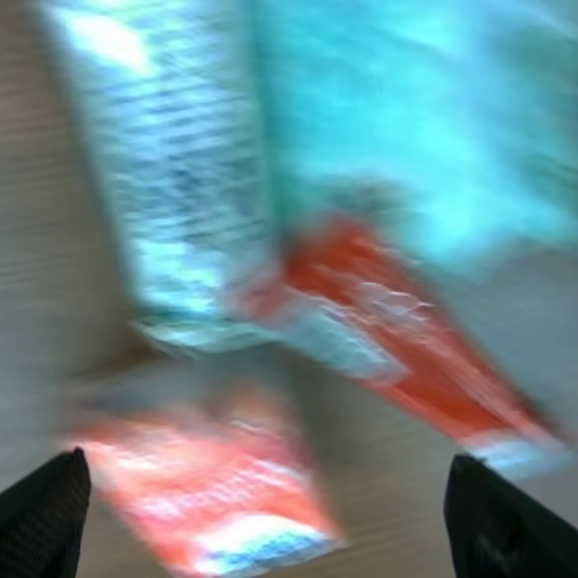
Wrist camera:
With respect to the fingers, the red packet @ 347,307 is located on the right.
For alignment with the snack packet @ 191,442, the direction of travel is left.
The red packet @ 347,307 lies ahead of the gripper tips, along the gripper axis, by 66 mm.
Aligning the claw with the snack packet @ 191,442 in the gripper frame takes 24 mm left and 42 mm down.
